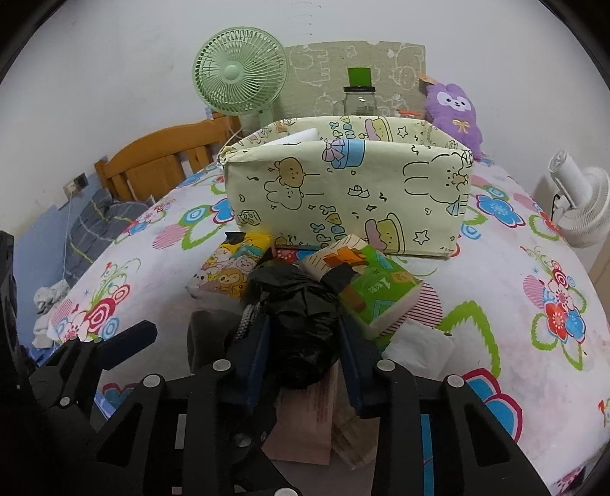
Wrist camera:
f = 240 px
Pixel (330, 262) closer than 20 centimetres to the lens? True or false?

true

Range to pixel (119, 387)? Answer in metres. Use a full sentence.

The camera is separated from pixel (119, 387) by 0.123 metres.

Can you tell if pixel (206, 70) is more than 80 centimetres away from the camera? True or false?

false

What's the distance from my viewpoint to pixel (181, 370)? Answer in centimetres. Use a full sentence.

Pixel (181, 370) has a depth from the camera of 13.7 centimetres.

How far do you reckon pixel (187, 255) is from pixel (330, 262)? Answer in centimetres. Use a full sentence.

The 3D distance between pixel (187, 255) and pixel (330, 262) comes to 16.6 centimetres.

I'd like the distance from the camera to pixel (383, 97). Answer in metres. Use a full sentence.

In this image, the depth of pixel (383, 97) is roughly 0.490 metres.

